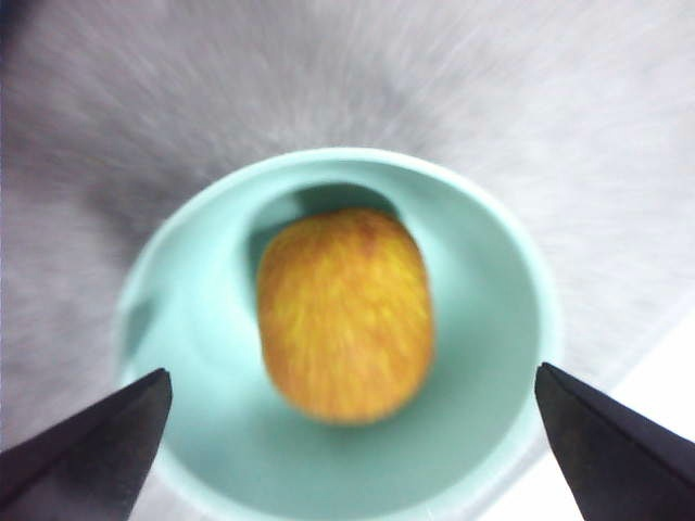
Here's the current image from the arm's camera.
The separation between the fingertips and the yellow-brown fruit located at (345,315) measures 3 centimetres.
